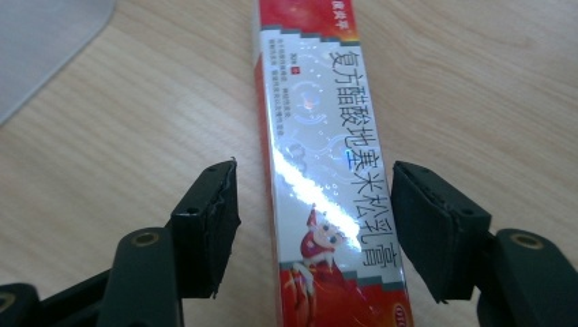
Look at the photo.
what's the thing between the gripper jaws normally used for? It holds a tube of medicated skin cream, used to treat things like itching and dermatitis.
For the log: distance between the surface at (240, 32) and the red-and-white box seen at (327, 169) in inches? About 4 inches, straight-line.
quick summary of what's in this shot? A shiny red and silver-white box with Chinese text and a cartoon figure lies on a light wood-grain surface between two black gripper fingers, with part of a grey object at the top left.
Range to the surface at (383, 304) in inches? About 3 inches.
